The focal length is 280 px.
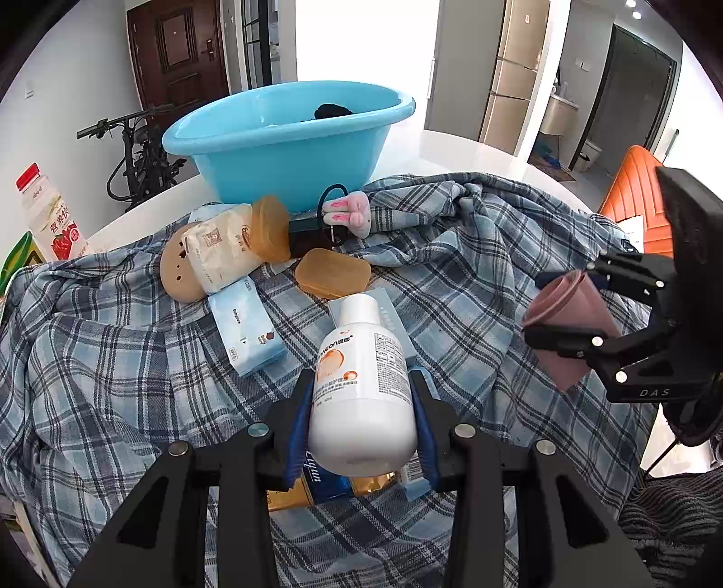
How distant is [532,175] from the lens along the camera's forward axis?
0.425 meters

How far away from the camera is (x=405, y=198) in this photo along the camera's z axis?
0.834 ft

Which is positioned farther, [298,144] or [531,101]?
[531,101]

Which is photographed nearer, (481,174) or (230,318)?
(230,318)

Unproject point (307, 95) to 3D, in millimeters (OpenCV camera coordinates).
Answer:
(-87, -342, 351)

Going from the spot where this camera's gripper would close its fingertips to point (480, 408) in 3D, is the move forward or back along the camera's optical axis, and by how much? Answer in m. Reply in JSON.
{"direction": "forward", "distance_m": 0.040}

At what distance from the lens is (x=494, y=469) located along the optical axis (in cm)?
5.7

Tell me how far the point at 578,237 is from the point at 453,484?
0.402m

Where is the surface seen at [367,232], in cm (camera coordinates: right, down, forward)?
(0.6, -7.0, 26.0)

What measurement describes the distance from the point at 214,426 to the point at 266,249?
0.487ft

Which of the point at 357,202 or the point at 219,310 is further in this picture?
the point at 357,202

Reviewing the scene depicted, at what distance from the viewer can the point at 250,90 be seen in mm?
320

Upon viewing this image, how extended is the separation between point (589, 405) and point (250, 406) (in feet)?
0.943

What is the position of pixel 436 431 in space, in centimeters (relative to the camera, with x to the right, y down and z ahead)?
(2.3, 3.9, 7.8)

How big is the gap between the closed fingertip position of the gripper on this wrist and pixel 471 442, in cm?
7.0

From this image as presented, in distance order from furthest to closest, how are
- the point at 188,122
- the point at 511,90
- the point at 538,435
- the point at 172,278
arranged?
1. the point at 511,90
2. the point at 188,122
3. the point at 172,278
4. the point at 538,435

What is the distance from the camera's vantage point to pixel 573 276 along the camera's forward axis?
143 mm

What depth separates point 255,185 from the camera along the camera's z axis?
237 mm

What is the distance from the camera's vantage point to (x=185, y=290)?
218 mm

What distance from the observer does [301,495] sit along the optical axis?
129mm

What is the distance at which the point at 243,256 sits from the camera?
0.220 m

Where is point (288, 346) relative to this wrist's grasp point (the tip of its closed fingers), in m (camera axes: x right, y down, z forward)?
(-0.056, -0.004, 0.077)

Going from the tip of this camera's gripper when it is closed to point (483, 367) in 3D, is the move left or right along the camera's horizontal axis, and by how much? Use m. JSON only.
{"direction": "right", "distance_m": 0.091}

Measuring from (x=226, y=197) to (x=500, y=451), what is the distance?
0.322 metres

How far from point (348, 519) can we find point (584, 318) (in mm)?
195

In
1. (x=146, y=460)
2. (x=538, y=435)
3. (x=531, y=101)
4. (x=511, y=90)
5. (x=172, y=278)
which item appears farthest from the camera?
(x=531, y=101)

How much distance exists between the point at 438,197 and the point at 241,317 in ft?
0.686
